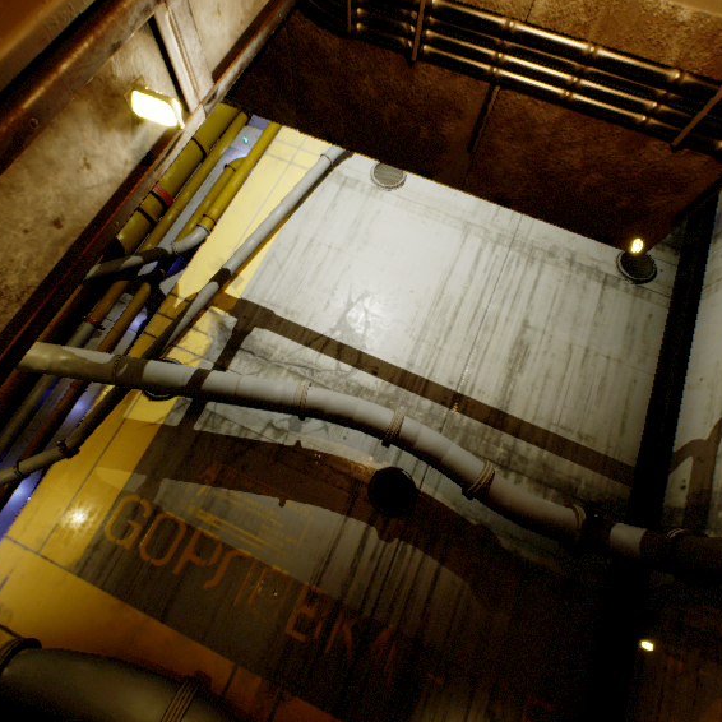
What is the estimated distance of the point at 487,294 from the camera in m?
8.49

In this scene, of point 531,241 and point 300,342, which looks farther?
point 531,241

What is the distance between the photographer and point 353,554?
671 centimetres

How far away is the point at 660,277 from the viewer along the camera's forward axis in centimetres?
883

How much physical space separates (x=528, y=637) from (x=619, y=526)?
232 centimetres

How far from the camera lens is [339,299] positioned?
829 cm

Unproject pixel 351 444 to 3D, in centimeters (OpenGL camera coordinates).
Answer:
(-18, -150, -732)

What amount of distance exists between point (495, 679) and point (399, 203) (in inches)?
352

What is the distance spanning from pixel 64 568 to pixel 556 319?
988 centimetres

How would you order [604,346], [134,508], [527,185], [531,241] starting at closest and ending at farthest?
[527,185] < [134,508] < [604,346] < [531,241]

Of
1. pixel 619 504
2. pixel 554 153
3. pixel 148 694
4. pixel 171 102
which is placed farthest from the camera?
pixel 619 504

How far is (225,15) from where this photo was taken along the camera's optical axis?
1920 millimetres

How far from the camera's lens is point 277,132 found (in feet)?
30.8

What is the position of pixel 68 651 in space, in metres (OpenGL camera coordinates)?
(-3.94, -3.90, -5.33)

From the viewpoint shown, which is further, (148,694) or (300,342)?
(300,342)

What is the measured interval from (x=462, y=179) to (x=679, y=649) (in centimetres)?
654

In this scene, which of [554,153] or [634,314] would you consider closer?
[554,153]

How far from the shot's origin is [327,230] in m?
8.83

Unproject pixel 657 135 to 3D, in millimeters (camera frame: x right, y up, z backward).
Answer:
(2330, 1774, -3309)

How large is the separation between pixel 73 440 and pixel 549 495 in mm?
8182

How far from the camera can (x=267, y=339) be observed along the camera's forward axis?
7.91 metres

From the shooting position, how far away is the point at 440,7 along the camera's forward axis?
306 cm

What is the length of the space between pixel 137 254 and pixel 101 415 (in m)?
3.22
